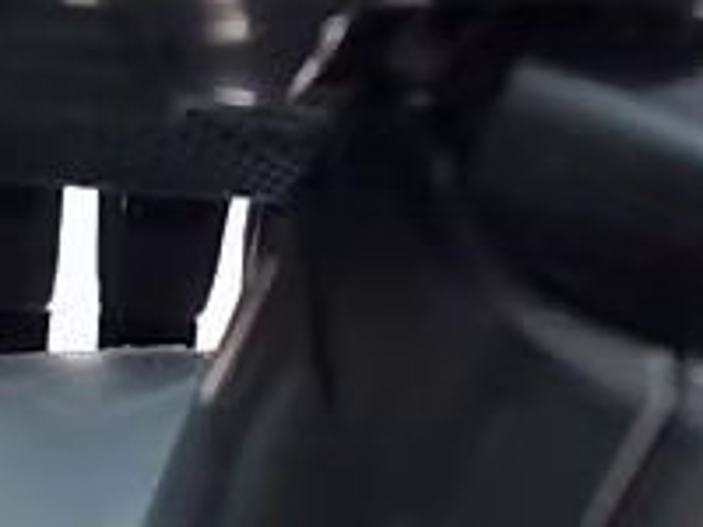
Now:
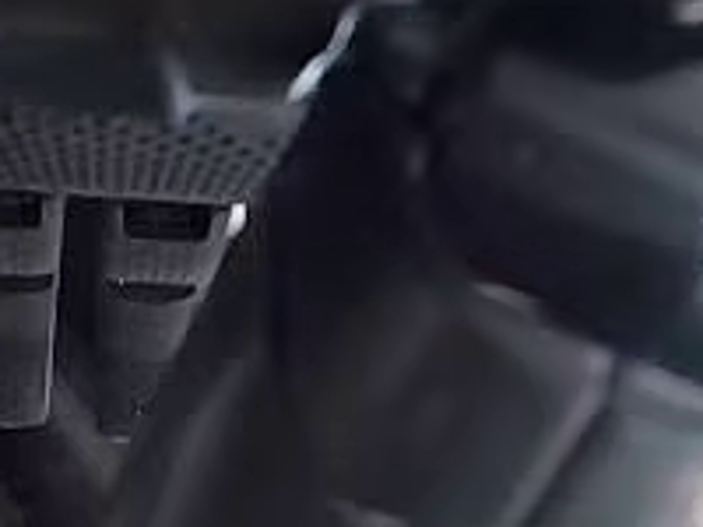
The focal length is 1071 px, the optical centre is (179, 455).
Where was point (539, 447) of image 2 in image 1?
on the gripper
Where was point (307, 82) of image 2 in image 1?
on the gripper
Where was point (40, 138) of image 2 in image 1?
on the gripper
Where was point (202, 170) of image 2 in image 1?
on the gripper
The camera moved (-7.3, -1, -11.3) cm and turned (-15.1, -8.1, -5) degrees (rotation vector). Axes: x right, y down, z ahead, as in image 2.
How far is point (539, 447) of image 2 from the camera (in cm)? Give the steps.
Match in image 1: it moves with the camera, so can't triangulate
Estimated depth ≈ 5.6 cm
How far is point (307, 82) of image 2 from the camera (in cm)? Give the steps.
Match in image 1: it moves with the camera, so can't triangulate
Estimated depth ≈ 6.0 cm
